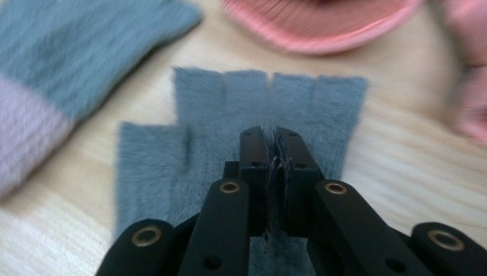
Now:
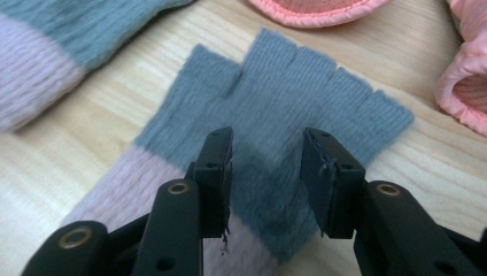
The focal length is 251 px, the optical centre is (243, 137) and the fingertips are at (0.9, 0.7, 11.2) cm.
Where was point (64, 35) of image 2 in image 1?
[48, 81]
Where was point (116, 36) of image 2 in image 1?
[108, 77]
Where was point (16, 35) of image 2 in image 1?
out of view
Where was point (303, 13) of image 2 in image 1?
[309, 38]
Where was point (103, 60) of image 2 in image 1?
[95, 106]
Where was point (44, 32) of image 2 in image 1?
[23, 81]
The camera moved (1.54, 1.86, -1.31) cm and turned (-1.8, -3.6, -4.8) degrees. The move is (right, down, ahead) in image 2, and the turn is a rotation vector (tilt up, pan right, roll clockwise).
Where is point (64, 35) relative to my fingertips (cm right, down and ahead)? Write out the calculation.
In image 1: (48, 81)
Lens distortion: small
Without the rotation = (48, 81) rotated by (1.8, 3.6, 4.8) degrees = (76, 60)
Disparity in y = 60 - 35 = 25 px
Pixels from centre = 60 - 137 = -77 px
Depth = (focal length * move down - pixels from centre * move ahead) / disparity = (251 * 1.86 - (-77) * (-1.31)) / 25 = (466.86 - 100.87) / 25 = 365.99 / 25 = 14.6 cm
Right of the camera = (x - centre x) * depth / focal length = (64 - 243) * 14.6 / 251 = -10.4 cm
Down from the camera = (y - centre y) * depth / focal length = (35 - 137) * 14.6 / 251 = -5.9 cm
From the fingertips = (right, down, depth) - fingertips = (-10.4, -5.9, 14.6) - (0.9, 0.7, 11.2) = (-11.3, -6.6, 3.4) cm
Between the fingers? no
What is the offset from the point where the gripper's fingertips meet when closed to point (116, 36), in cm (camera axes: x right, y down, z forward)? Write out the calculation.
In image 1: (108, 77)
Lens distortion: small
Without the rotation = (108, 77) rotated by (1.8, 3.6, 4.8) degrees = (132, 60)
Disparity in y = 60 - 36 = 24 px
Pixels from centre = 60 - 137 = -77 px
Depth = (focal length * move down - pixels from centre * move ahead) / disparity = (251 * 1.86 - (-77) * (-1.31)) / 24 = (466.86 - 100.87) / 24 = 365.99 / 24 = 15.2 cm
Right of the camera = (x - centre x) * depth / focal length = (116 - 243) * 15.2 / 251 = -7.7 cm
Down from the camera = (y - centre y) * depth / focal length = (36 - 137) * 15.2 / 251 = -6.1 cm
From the fingertips = (right, down, depth) - fingertips = (-7.7, -6.1, 15.2) - (0.9, 0.7, 11.2) = (-8.6, -6.8, 4.0) cm
Between the fingers? no
